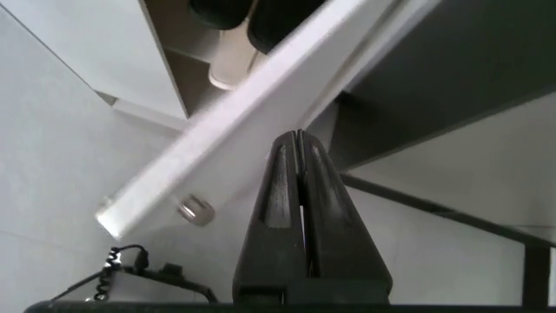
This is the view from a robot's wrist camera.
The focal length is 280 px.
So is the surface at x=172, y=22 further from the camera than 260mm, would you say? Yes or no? yes
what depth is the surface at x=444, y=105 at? 464mm, roughly.
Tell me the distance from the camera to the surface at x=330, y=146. Its depth is about 1029mm.
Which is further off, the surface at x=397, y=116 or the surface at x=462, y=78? The surface at x=397, y=116 sits farther back.
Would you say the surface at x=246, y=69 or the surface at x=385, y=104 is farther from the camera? The surface at x=385, y=104 is more distant.
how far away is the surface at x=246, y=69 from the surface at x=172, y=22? Roughly 179mm.
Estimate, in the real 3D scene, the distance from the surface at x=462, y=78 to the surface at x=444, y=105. Around 48mm.
